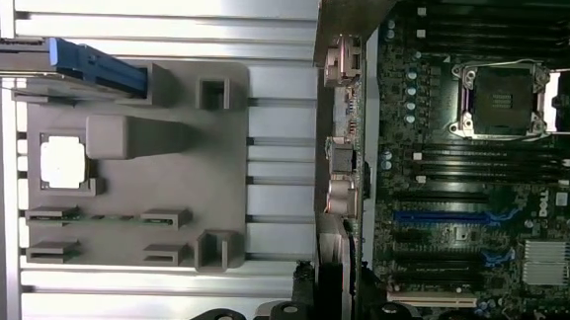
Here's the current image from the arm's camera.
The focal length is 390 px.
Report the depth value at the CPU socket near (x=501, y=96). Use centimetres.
37.7
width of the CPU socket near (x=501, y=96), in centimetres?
8.2
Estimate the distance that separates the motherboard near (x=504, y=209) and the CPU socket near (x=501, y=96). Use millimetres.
112
